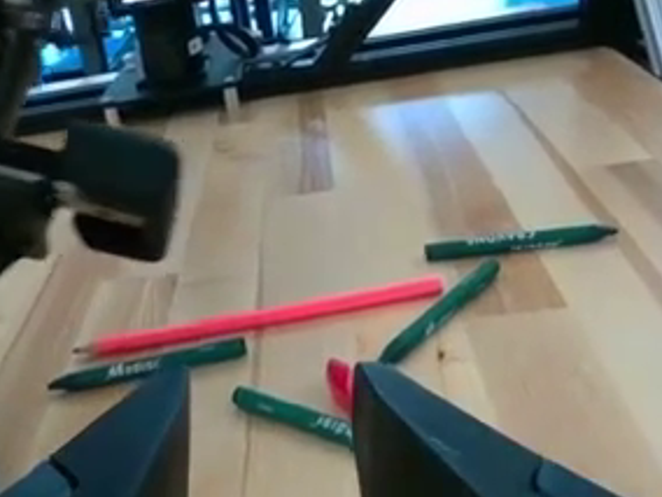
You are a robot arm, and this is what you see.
Looking at point (658, 267) and point (220, 465), what sits nearer the lens is point (220, 465).
Taking point (89, 495) as the reference, point (441, 136) is farther away by 47 cm.
Relative to the camera, point (618, 358) sits at a depth of 32 cm.
From where the picture was taken, point (311, 145) is about 56 cm away.
From point (441, 136) to point (658, 267) it is 20 cm.
From where the picture was taken, point (222, 383) is about 32 cm away.
Going straight from point (220, 465) to point (311, 145) covers 32 cm.
